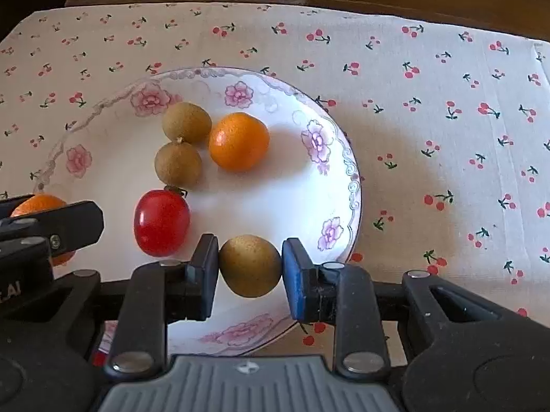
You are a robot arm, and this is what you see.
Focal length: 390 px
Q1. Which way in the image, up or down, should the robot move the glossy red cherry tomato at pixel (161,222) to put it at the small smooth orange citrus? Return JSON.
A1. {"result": "up"}

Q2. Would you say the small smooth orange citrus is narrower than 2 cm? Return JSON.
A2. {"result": false}

